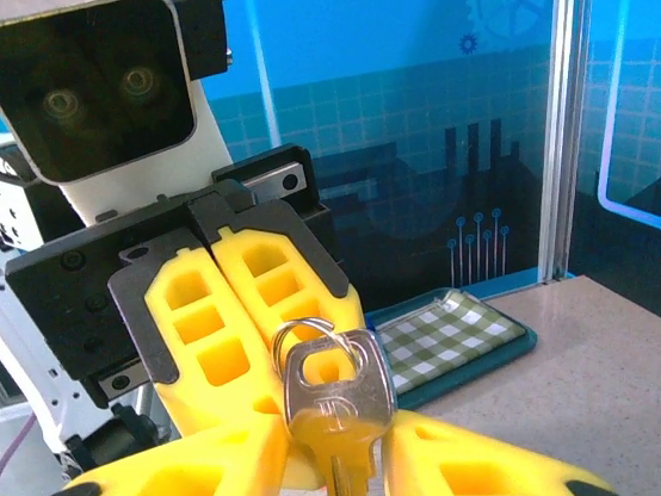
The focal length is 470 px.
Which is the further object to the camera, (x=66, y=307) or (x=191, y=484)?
(x=66, y=307)

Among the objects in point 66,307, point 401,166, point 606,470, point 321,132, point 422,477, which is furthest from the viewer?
point 401,166

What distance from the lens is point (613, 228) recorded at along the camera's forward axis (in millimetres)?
787

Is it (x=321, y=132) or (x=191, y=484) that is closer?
(x=191, y=484)

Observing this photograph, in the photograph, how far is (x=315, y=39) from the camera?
0.678 m

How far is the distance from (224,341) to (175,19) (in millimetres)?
74

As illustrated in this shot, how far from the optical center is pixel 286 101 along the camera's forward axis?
0.697 m

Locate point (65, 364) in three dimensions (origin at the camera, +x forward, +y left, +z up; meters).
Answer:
(0.140, 0.082, -0.036)

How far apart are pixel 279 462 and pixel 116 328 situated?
0.267 feet

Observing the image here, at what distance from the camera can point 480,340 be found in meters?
0.716

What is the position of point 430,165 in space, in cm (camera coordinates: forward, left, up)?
(79.9, -16.8, 14.0)

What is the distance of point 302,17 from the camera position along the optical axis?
0.662 m

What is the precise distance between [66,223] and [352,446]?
21.0 cm

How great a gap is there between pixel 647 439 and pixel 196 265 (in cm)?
60.6

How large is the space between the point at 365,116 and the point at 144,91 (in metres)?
0.653

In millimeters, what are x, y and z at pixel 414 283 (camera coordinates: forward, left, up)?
(878, -157, -66)

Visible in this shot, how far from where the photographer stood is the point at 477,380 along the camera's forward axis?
652mm

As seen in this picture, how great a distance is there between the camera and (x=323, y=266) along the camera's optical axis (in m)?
0.124

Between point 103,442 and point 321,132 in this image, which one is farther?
point 321,132

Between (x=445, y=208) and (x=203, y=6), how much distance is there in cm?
76.1

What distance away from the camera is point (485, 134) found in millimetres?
807

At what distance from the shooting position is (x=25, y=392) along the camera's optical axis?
41.8 cm

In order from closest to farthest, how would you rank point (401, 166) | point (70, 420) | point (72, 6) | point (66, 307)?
point (72, 6)
point (66, 307)
point (70, 420)
point (401, 166)
